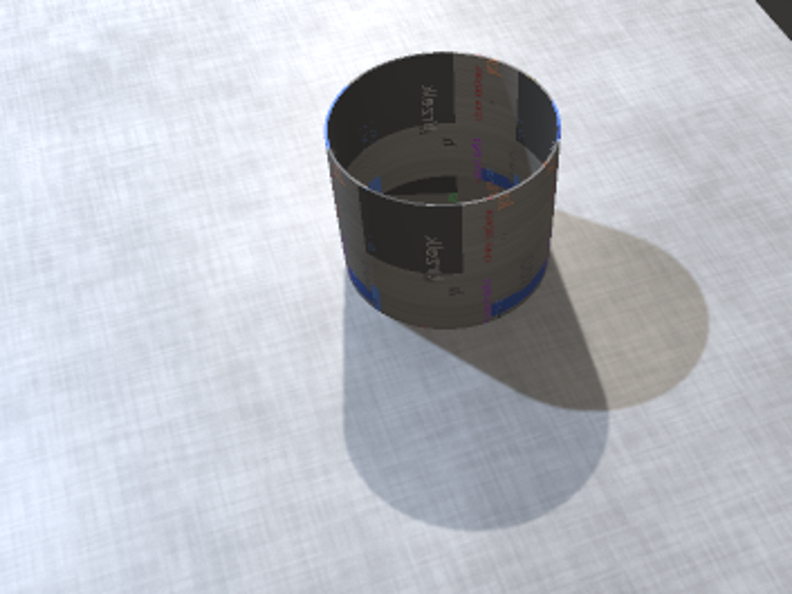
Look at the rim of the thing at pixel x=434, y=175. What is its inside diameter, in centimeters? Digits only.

9

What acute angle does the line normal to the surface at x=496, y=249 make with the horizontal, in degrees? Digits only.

1

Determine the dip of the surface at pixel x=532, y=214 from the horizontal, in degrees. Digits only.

88

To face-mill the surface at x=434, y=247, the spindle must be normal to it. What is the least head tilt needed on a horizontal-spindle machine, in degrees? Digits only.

1

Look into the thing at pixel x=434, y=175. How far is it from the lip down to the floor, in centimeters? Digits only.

7

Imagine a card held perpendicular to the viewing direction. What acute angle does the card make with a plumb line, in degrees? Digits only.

48

